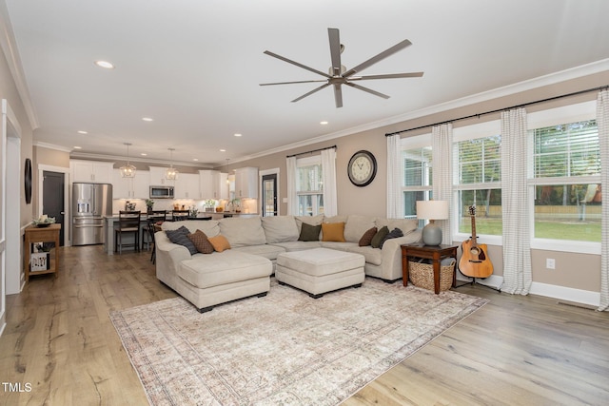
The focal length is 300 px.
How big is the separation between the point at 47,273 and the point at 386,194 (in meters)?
5.70

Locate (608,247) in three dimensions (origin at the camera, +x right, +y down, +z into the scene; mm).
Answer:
(3237, 476, 3203)

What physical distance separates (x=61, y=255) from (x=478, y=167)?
329 inches

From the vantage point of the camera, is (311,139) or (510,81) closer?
(510,81)

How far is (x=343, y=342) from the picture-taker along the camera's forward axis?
249cm

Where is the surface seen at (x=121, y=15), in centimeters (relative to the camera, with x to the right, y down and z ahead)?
(-142, -145, 233)

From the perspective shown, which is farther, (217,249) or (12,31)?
(217,249)

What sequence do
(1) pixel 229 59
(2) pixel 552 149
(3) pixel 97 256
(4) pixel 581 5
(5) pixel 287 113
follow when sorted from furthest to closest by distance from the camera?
(3) pixel 97 256, (5) pixel 287 113, (2) pixel 552 149, (1) pixel 229 59, (4) pixel 581 5

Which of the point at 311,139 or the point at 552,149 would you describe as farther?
the point at 311,139

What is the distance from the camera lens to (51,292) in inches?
153

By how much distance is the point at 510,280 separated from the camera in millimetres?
3855

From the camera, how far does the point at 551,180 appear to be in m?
3.64

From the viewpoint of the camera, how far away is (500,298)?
12.0 ft

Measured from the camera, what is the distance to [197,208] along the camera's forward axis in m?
10.8

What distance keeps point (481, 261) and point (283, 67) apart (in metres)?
3.50

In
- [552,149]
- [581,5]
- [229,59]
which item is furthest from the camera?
[552,149]

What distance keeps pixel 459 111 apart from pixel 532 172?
1304 millimetres

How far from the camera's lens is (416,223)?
4.74 meters

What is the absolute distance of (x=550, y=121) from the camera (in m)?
3.62

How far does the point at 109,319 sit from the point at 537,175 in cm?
515

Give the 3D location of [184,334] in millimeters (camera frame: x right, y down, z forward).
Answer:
(-1067, 1164, 2666)

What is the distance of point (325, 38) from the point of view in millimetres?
2680

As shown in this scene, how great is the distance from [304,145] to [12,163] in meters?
5.11
